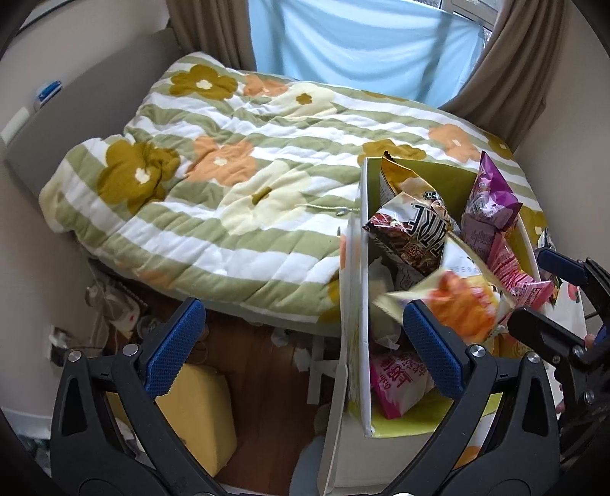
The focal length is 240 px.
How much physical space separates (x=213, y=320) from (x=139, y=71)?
1149 millimetres

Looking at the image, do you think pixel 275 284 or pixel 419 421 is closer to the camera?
pixel 419 421

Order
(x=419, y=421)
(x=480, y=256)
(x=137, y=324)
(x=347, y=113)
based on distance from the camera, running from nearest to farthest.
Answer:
(x=419, y=421) → (x=480, y=256) → (x=137, y=324) → (x=347, y=113)

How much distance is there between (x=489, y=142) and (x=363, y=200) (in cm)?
118.3

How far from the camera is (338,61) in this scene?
3.332 feet

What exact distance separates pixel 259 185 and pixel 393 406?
1.917 ft

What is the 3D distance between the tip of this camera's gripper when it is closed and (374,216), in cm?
11.0

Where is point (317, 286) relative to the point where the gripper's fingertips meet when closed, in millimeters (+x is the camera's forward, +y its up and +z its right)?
(335, -69, 25)

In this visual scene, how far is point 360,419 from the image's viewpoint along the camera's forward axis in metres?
0.136

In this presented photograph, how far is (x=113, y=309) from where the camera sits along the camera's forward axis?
1.963 ft

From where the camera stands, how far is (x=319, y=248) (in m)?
0.514

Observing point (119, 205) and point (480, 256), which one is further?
point (119, 205)

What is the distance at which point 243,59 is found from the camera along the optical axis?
3.185 feet

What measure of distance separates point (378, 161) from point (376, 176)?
19 mm

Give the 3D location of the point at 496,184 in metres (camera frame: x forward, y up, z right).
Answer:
(0.214, 0.062, 0.237)

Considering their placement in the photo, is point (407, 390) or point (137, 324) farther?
point (137, 324)

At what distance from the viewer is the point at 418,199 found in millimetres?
208

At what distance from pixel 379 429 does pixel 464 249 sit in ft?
0.582

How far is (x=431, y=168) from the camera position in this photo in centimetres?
27.3

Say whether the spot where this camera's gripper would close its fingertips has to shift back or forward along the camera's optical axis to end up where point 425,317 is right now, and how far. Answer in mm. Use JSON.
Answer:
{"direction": "back", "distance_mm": 40}

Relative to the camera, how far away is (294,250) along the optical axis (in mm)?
509

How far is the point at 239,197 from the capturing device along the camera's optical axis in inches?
23.55

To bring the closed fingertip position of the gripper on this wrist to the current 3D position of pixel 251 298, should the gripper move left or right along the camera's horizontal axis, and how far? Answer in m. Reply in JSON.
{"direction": "left", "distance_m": 0.113}

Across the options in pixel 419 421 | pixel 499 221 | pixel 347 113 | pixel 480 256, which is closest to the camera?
pixel 419 421

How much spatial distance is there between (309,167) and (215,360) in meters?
0.825

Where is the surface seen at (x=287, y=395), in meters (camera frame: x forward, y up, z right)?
(0.772, -0.636, -0.067)

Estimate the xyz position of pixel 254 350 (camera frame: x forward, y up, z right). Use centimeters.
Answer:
(86.4, -47.4, -20.4)
